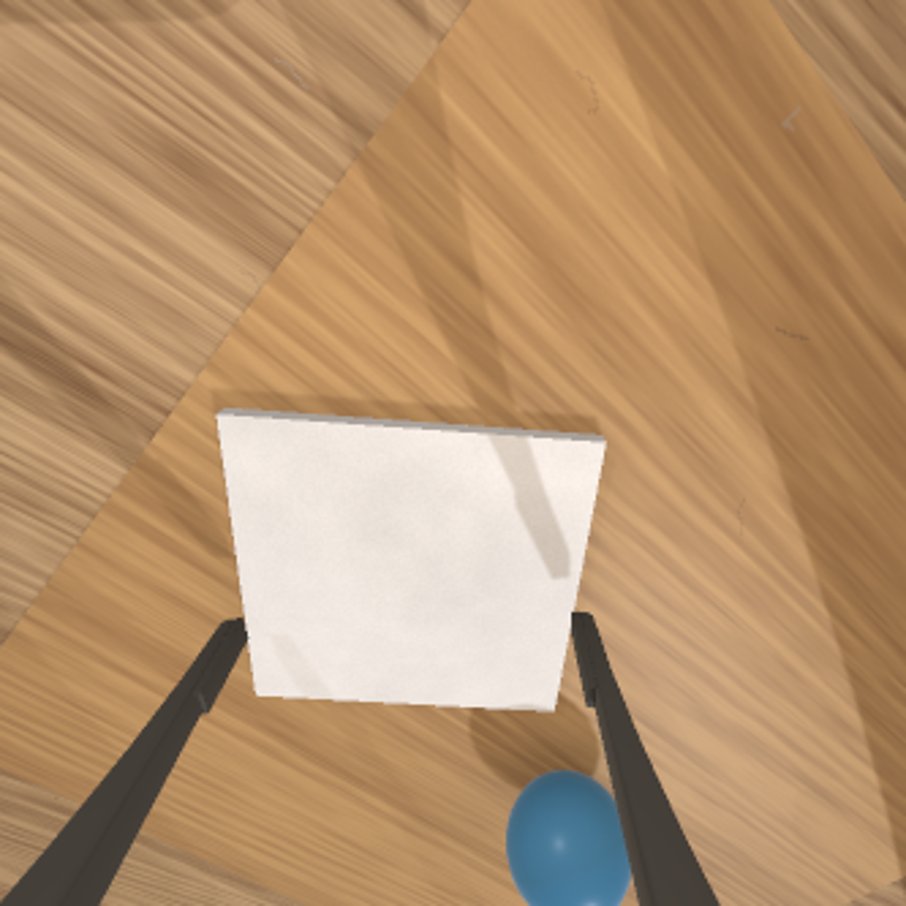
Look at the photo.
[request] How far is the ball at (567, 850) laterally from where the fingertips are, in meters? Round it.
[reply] right 0.04 meters
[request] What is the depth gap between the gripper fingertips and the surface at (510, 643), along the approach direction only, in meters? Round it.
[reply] 0.01 meters
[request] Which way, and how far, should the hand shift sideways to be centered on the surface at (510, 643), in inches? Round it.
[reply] right 1 inch
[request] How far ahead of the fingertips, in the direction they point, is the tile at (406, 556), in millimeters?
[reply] 10 millimeters
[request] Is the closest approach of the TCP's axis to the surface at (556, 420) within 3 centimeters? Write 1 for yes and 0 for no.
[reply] 0
